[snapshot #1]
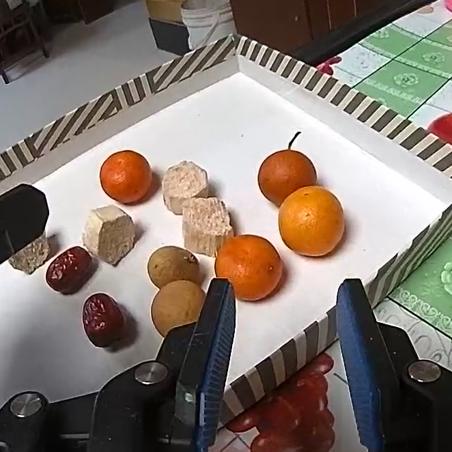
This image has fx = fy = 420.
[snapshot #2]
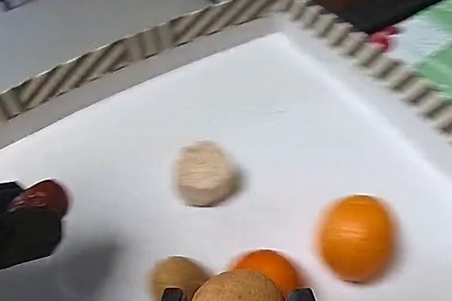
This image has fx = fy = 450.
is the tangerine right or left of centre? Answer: right
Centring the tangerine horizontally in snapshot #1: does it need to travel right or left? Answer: right
